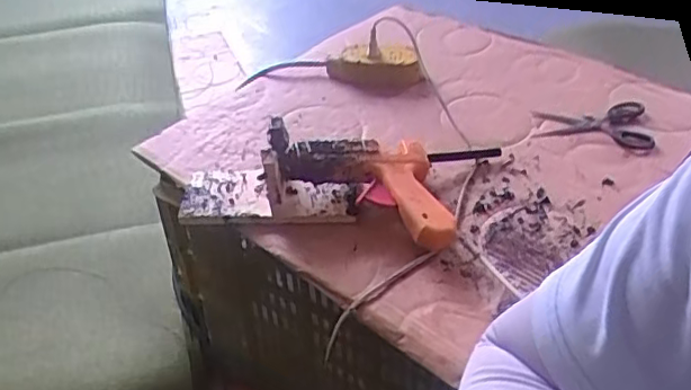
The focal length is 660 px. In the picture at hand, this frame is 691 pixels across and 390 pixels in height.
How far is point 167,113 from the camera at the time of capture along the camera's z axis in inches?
55.93

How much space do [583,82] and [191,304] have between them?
0.63 meters

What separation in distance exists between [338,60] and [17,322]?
1.990 feet

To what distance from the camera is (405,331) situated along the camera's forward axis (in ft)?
2.02

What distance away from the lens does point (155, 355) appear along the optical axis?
94.4 centimetres

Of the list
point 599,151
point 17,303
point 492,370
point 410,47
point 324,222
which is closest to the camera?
point 492,370

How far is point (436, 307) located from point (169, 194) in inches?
14.62

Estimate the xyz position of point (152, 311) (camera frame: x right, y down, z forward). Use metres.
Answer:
(-0.298, 0.180, 1.015)

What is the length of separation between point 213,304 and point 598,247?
2.274 ft

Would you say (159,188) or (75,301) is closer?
(159,188)

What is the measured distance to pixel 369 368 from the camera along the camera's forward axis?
0.81 metres

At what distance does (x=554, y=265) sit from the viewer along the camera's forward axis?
2.218ft

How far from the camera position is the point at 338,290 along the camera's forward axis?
654 millimetres

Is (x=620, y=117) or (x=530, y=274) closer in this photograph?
(x=530, y=274)

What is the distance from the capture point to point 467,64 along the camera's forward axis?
96.8 cm

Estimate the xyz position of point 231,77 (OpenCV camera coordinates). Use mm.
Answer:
(-288, -297, 1657)

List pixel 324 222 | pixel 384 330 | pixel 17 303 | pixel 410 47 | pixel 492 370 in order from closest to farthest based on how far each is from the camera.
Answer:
pixel 492 370 < pixel 384 330 < pixel 324 222 < pixel 410 47 < pixel 17 303

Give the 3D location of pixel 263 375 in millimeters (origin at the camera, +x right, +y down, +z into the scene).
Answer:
(-111, 245, 892)

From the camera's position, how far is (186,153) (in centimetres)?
83.4

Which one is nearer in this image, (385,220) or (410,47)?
(385,220)

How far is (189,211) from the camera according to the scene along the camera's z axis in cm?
73.6

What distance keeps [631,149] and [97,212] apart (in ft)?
3.11

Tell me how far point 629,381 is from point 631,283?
49 millimetres
